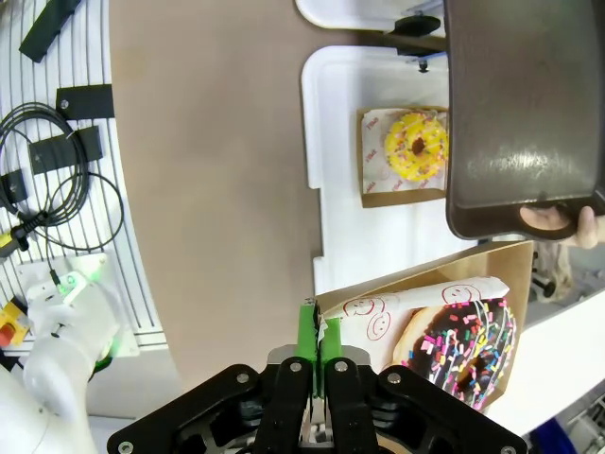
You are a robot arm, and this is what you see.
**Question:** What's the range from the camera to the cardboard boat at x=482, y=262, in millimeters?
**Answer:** It's roughly 182 millimeters from the lens.

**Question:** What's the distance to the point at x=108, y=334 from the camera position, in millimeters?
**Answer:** About 558 millimeters from the camera.

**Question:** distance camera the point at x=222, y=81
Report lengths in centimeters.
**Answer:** Depth: 39.1 centimeters.

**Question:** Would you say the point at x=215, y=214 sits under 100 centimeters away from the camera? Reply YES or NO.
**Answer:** YES

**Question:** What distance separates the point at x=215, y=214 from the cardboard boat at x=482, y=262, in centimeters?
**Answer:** That's roughly 34.9 centimeters.

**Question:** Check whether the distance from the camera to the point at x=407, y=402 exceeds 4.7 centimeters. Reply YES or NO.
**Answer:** YES

